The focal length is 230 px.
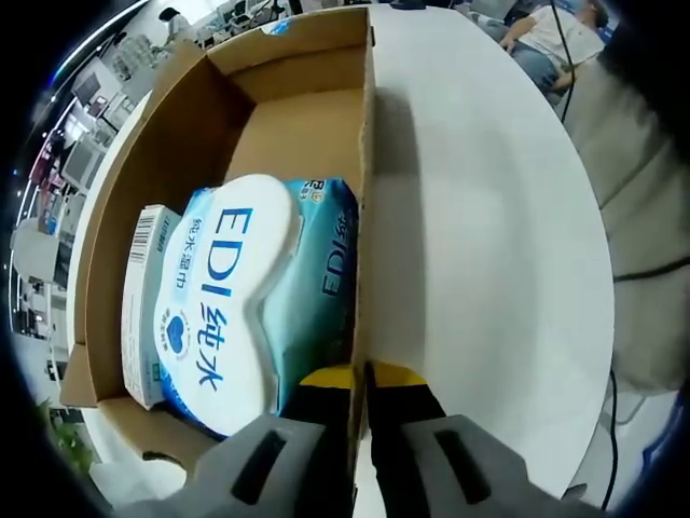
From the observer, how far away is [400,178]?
14.6 cm

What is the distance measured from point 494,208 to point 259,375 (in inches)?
6.39

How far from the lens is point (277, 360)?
0.073 meters

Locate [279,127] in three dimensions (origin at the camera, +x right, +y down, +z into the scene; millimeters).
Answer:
(-71, -121, 170)

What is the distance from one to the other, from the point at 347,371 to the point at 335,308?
0.028 meters

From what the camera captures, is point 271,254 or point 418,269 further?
point 418,269

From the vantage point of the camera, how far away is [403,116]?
6.29 inches

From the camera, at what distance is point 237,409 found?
0.204ft

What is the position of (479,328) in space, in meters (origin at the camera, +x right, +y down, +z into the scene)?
(0.072, 0.039, 0.118)

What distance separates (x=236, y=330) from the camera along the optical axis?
7.0cm

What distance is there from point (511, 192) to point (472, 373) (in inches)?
5.03

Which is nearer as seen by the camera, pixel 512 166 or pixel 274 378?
pixel 274 378

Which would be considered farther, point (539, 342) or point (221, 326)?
point (539, 342)

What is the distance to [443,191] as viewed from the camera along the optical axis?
5.51 inches

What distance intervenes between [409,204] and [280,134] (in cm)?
12.7

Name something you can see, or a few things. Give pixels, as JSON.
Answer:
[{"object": "box wall", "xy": [361, 192]}]

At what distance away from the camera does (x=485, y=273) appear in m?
0.125

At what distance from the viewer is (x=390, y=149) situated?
6.00 inches
